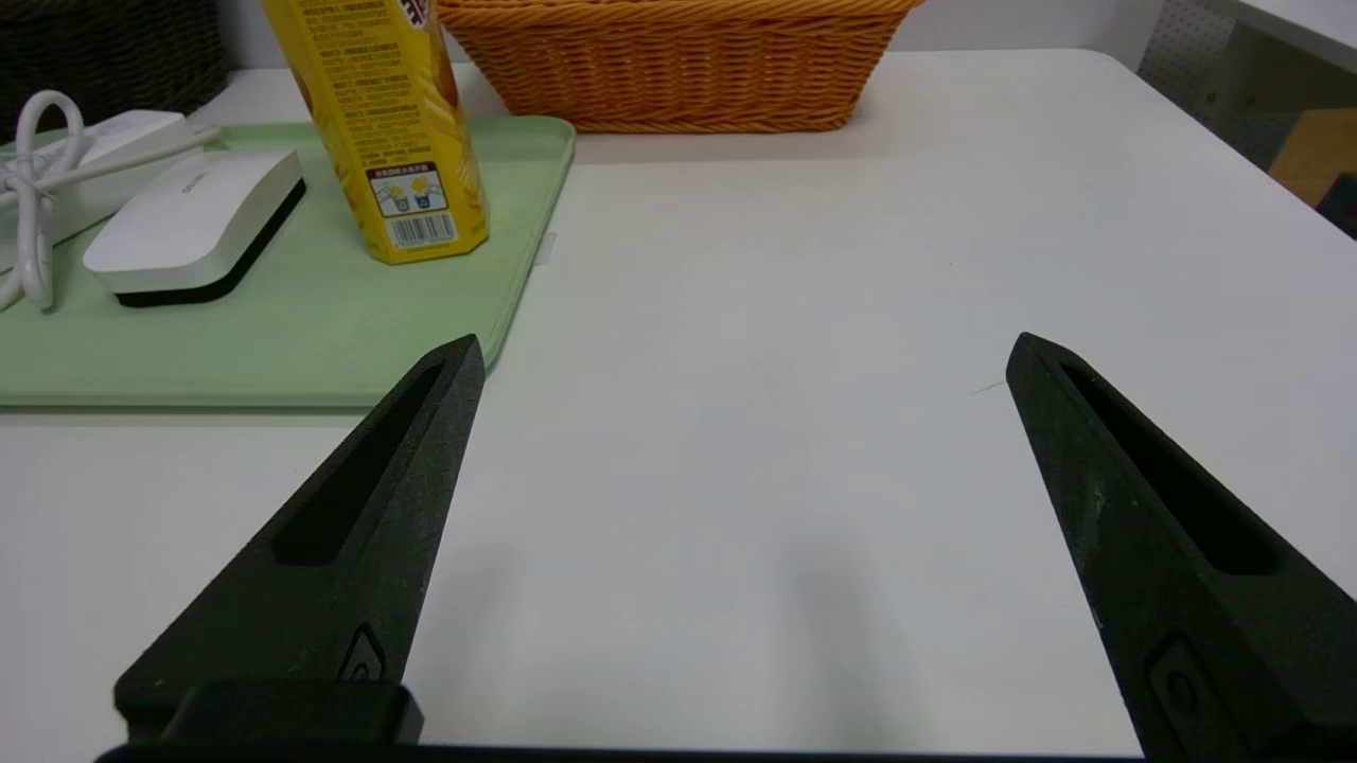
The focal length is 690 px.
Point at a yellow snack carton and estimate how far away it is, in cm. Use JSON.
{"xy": [376, 118], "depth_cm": 29.0}
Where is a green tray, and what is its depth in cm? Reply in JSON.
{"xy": [298, 339], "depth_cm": 30.0}
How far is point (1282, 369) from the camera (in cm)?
26.5
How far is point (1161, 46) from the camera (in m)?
0.839
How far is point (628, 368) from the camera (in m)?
0.280
